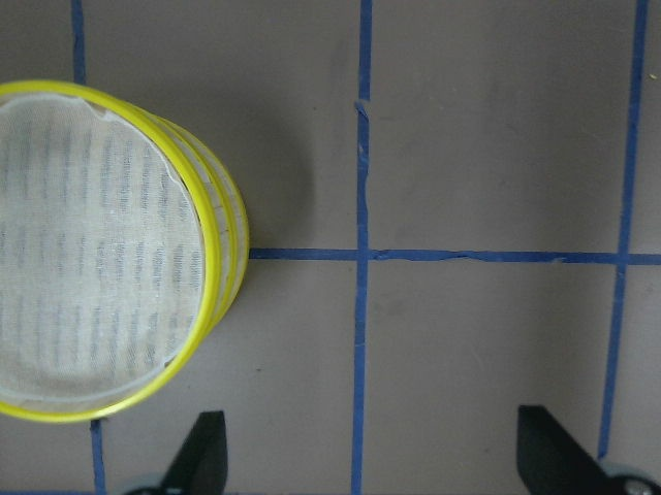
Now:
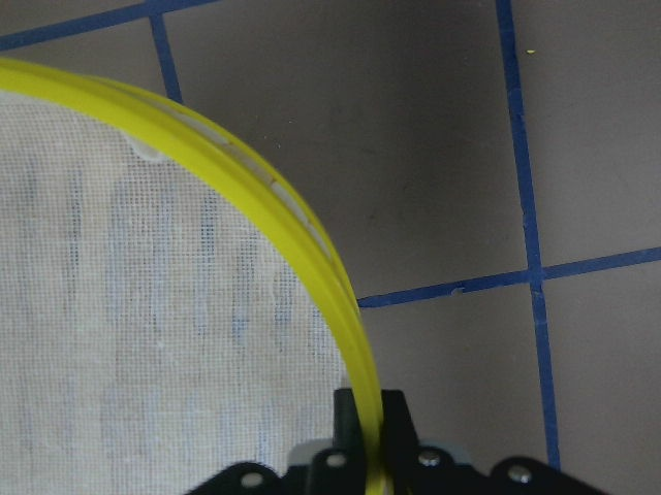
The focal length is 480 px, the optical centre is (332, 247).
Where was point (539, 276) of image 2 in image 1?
[625, 261]
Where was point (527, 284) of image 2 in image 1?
[614, 265]
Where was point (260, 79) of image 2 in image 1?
[439, 51]
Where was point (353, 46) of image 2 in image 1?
[519, 42]
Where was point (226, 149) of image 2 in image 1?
moved
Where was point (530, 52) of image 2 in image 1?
[652, 77]
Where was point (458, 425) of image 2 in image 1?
[533, 380]
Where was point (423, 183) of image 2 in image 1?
[550, 163]
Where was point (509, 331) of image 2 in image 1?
[592, 303]
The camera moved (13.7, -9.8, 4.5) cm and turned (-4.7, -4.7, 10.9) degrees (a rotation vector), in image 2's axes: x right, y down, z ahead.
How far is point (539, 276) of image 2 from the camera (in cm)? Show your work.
Same point in image 1: (625, 261)
Lens distortion: small
Without the rotation = (625, 261) rotated by (4.7, 4.7, -10.9) degrees = (677, 158)
Shift in x = 677 - 539 = 138 px
Pixels from centre = 677 - 332 = 345 px
Depth = (focal length × move right - pixels from centre × move ahead) / shift = (480 × 13.7 - 345 × 4.5) / 138 = (6576 - 1552.5) / 138 = 5023.5 / 138 = 36.4 cm
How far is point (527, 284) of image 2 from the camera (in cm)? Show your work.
Same point in image 1: (614, 265)
Lens distortion: small
Without the rotation = (614, 265) rotated by (4.7, 4.7, -10.9) degrees = (666, 165)
Shift in x = 666 - 527 = 139 px
Pixels from centre = 666 - 332 = 334 px
Depth = (focal length × move right - pixels from centre × move ahead) / shift = (480 × 13.7 - 334 × 4.5) / 139 = (6576 - 1503) / 139 = 5073 / 139 = 36.5 cm
